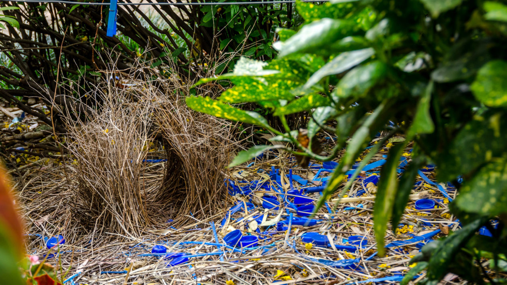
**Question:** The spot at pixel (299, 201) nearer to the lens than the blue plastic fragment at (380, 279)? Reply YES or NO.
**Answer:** NO

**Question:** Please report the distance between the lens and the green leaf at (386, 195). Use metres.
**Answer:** 0.553 m

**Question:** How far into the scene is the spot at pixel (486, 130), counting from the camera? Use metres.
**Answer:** 0.520 m

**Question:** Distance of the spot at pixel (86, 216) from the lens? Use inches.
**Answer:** 48.3 in

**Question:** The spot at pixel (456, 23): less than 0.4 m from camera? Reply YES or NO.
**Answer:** NO

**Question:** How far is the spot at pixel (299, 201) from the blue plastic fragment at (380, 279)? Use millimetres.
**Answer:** 390 mm

